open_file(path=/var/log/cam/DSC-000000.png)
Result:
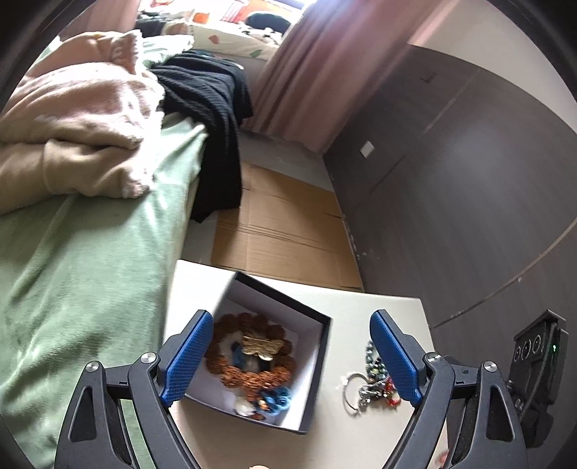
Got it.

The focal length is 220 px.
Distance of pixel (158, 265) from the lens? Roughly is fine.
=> around 9 inches
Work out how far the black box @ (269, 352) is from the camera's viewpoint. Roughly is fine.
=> around 8 inches
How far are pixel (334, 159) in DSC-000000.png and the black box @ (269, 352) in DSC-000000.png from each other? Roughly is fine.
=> around 59 inches
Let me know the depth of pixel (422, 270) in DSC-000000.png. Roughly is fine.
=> around 29 inches
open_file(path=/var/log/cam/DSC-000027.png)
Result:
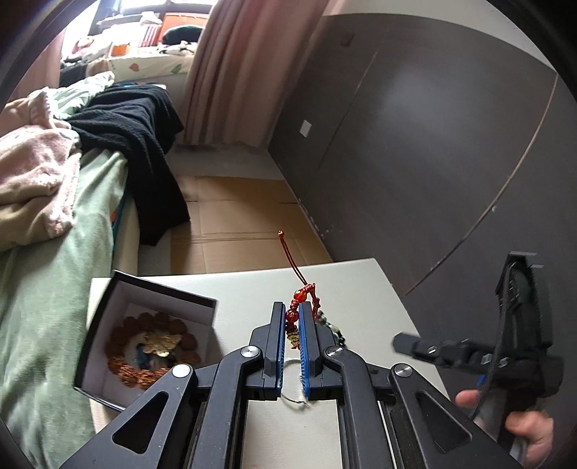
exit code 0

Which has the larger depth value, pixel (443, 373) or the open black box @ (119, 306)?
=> pixel (443, 373)
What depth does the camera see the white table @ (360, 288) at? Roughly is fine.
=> around 13 inches
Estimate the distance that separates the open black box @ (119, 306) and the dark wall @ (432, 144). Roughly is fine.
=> around 32 inches
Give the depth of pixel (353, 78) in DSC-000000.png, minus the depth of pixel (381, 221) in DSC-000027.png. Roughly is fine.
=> 11 inches
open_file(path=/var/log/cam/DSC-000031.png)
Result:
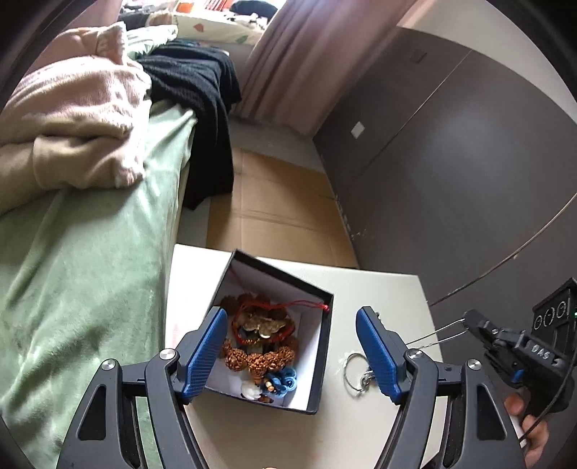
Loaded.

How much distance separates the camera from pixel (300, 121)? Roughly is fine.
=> around 54 inches
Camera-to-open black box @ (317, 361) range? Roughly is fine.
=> around 7 inches
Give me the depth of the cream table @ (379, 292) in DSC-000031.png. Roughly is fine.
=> around 13 inches
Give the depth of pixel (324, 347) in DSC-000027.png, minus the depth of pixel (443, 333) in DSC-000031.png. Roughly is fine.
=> -20 inches
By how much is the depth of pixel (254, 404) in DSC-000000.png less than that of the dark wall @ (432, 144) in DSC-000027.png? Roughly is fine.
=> 15 inches
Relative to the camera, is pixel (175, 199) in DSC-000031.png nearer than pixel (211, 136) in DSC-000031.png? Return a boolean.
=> true
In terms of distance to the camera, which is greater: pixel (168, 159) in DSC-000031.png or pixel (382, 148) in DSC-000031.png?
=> pixel (382, 148) in DSC-000031.png
